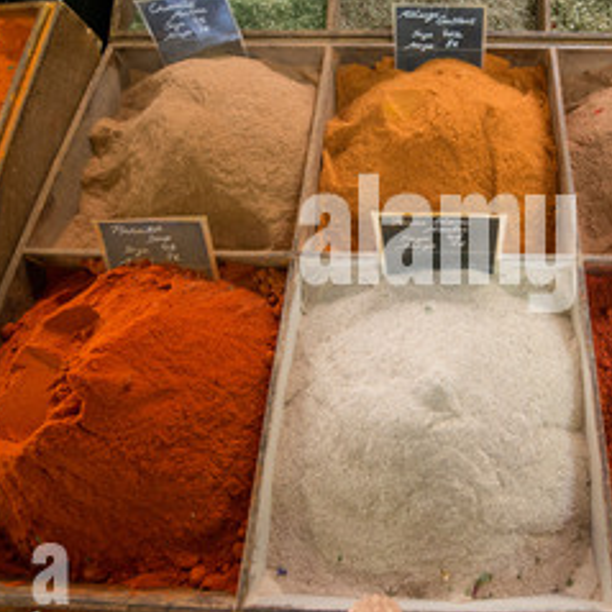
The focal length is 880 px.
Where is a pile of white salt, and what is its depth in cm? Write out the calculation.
Location: (431, 449)
Opposite edges: (405, 288), (457, 600)
Apparent size = sqrt((457 - 405)**2 + (600 - 288)**2) = 316 px
True size ~ 26.1 cm
Distance from the camera = focal length * true size / apparent size = 880 * 26.1 / 316 = 72.7 cm
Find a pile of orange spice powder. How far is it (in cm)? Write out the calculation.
Location: (126, 428)
Opposite edges: (24, 574), (236, 267)
Apparent size = sqrt((236 - 24)**2 + (574 - 267)**2) = 373 px
True size ~ 30.4 cm
Distance from the camera = focal length * true size / apparent size = 880 * 30.4 / 373 = 71.7 cm
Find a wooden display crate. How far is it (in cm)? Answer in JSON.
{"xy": [416, 608], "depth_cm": 65.3}
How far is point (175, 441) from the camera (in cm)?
71.5
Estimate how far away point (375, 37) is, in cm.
104.4
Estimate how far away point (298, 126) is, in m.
0.956
